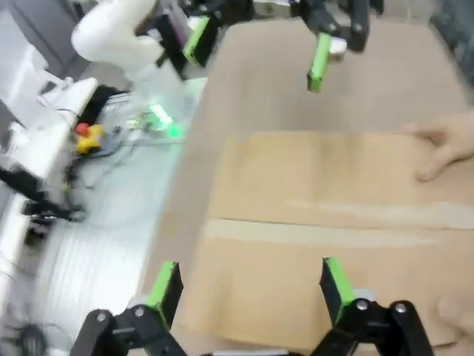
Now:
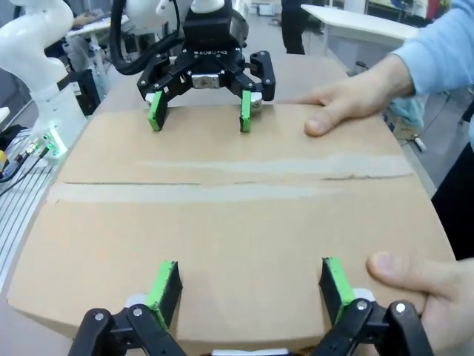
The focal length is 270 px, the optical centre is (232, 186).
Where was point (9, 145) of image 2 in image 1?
[101, 114]
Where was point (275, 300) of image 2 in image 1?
hidden
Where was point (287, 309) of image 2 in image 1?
hidden
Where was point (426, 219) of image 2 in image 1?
out of view
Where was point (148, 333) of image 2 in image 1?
on the gripper
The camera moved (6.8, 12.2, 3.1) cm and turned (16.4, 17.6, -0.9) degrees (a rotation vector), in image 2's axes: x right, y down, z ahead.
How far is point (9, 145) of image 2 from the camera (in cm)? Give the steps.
Match in image 1: (101, 114)
Lens distortion: too large to triangulate
Depth by eye ≈ 78.3 cm
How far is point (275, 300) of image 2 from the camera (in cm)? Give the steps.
Match in image 1: hidden, so can't triangulate
Depth by eye ≈ 12.7 cm
